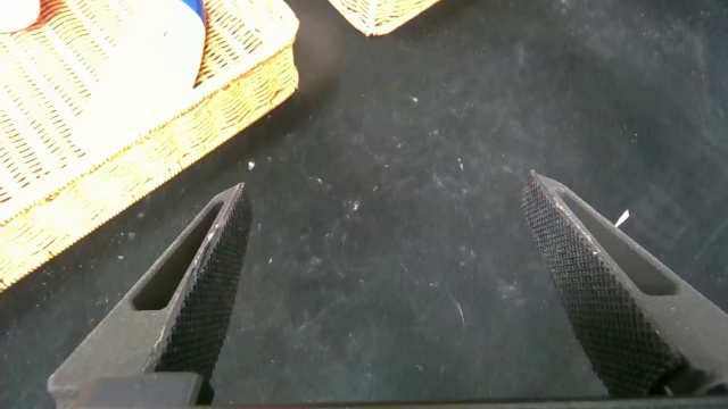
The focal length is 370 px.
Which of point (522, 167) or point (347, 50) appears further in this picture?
point (347, 50)

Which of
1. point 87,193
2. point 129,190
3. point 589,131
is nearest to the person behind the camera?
point 87,193

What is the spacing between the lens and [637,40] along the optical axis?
15.48 inches

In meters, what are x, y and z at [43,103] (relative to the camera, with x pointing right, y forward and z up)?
(-0.252, 0.293, 0.080)

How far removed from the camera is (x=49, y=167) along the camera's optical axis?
276 millimetres

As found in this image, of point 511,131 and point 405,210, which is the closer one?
point 405,210

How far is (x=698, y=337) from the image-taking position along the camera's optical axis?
0.218ft

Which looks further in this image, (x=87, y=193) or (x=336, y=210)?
(x=336, y=210)

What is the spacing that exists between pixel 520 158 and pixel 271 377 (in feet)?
0.892

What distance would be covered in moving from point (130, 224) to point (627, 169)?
0.429m

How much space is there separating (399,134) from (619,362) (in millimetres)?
266

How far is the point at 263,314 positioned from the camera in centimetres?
26.4

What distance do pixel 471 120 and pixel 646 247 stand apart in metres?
0.184

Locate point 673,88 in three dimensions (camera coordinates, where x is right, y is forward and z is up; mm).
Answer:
(327, 375, 119)

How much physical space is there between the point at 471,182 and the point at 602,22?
261 millimetres

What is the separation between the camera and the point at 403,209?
302 millimetres

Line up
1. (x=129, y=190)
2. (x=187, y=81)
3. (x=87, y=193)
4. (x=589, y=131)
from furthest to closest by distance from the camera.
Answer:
(x=589, y=131)
(x=187, y=81)
(x=129, y=190)
(x=87, y=193)

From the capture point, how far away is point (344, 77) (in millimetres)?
341

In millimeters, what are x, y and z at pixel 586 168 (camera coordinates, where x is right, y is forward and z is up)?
(209, 333, 32)

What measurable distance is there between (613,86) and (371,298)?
327mm

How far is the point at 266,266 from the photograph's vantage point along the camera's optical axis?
276mm

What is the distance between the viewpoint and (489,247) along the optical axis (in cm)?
29.8

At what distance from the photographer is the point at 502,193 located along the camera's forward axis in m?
0.316
